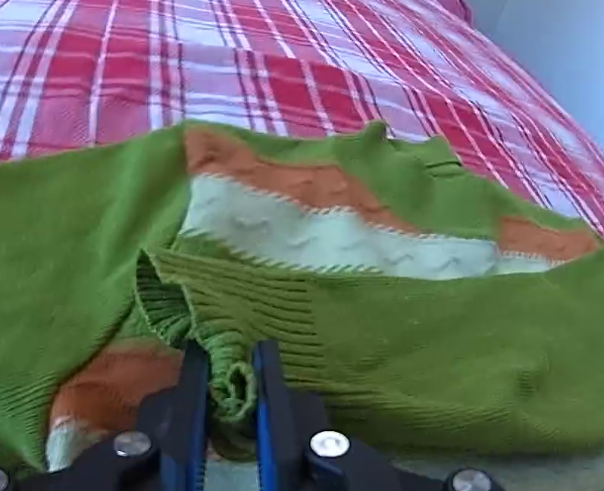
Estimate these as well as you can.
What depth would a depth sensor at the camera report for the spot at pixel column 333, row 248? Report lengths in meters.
0.215 meters.
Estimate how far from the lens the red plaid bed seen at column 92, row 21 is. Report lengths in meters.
0.326 meters.
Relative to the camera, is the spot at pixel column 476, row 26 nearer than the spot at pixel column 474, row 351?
Nope.
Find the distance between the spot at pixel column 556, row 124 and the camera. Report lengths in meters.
0.595 meters.
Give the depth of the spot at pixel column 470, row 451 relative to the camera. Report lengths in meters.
0.162 meters.
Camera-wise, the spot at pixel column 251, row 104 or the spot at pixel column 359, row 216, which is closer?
The spot at pixel column 359, row 216.
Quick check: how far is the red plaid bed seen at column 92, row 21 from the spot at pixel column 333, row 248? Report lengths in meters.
0.287 meters.
